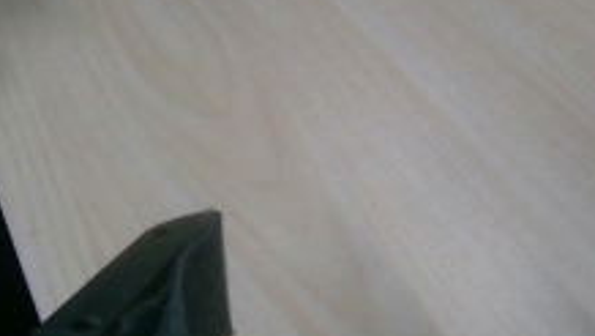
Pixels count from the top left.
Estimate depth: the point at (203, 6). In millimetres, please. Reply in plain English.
The point at (203, 6) sits 201 millimetres from the camera.
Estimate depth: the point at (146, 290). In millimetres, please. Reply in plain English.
The point at (146, 290) sits 75 millimetres from the camera.
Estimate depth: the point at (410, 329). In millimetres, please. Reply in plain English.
The point at (410, 329) sits 126 millimetres from the camera.
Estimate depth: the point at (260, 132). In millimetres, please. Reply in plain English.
The point at (260, 132) sits 167 millimetres from the camera.
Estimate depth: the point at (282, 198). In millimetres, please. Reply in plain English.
The point at (282, 198) sits 153 millimetres from the camera.
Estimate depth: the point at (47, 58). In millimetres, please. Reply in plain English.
The point at (47, 58) sits 203 millimetres from the camera.
